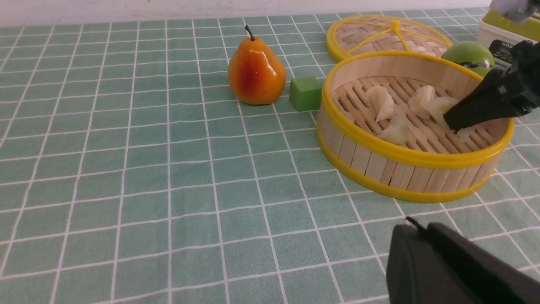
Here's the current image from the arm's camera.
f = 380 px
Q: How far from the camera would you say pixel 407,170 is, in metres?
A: About 0.393 metres.
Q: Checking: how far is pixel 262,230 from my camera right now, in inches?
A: About 15.1 inches.
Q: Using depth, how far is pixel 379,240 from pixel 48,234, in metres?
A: About 0.323 metres.
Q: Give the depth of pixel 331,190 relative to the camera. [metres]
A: About 0.430 metres.
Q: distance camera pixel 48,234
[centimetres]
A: About 36.5 centimetres.
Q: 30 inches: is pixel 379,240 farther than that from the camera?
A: No.
